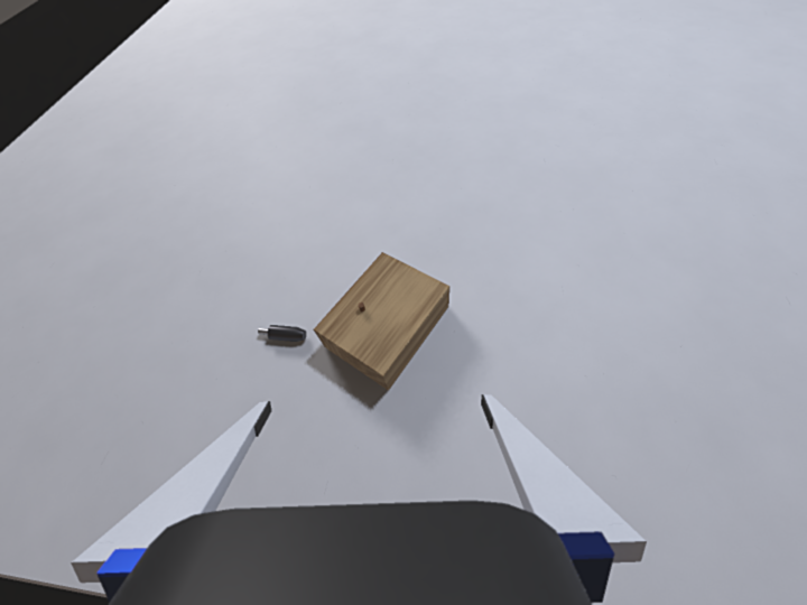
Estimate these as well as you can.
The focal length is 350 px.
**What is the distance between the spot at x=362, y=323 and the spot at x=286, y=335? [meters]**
0.070

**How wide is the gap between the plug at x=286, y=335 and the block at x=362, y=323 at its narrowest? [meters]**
0.017

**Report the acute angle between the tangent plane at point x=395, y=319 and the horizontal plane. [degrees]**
0

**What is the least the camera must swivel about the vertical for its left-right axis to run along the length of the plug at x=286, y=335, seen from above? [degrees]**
8

